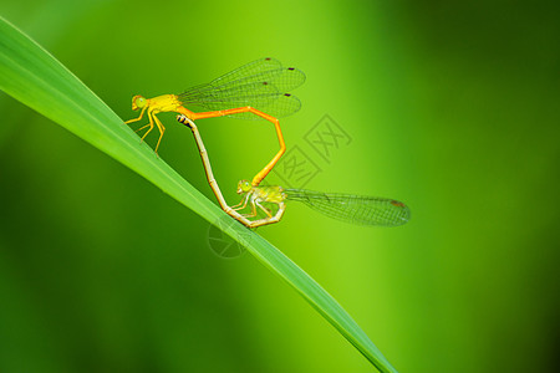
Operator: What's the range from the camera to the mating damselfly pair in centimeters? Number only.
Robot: 9.3
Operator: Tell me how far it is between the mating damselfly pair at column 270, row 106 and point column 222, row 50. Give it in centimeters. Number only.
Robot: 1.3
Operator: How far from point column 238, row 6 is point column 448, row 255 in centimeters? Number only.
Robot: 5.8
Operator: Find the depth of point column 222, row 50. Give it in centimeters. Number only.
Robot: 9.7
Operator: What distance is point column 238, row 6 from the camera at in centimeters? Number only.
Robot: 9.8
